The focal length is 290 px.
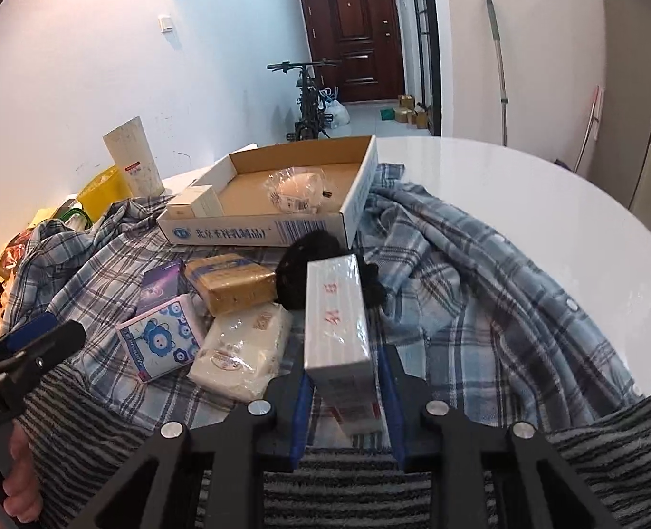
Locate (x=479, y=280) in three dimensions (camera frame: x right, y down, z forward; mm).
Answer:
(114, 11, 196)

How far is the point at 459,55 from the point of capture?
3.337 feet

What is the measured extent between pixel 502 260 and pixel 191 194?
330 mm

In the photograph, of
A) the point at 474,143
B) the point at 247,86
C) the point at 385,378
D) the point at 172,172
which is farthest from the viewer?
the point at 247,86

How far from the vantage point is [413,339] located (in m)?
0.189

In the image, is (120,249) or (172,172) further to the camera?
(172,172)

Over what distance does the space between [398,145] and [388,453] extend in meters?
0.468

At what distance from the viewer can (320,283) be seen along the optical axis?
0.392 feet

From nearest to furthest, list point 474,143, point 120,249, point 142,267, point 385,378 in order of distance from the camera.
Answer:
point 385,378 < point 142,267 < point 120,249 < point 474,143

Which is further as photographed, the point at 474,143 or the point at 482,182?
the point at 474,143

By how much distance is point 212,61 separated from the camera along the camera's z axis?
1.292 m

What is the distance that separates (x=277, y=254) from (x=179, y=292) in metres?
0.106

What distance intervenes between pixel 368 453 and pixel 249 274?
14.9 centimetres

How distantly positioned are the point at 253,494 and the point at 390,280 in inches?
7.17

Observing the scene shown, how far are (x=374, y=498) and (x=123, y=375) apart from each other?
9.37 inches

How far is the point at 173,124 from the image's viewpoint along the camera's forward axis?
1099 millimetres

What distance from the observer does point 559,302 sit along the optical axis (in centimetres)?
16.3

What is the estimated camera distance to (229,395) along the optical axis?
17.3 cm

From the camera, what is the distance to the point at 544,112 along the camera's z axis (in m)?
1.055

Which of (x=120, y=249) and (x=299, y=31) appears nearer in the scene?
(x=120, y=249)

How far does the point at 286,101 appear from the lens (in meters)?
2.513

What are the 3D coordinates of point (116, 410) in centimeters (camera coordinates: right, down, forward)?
(-18.2, 12.1, 17.8)

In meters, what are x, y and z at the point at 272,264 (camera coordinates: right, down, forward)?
(-0.051, 0.000, 0.284)
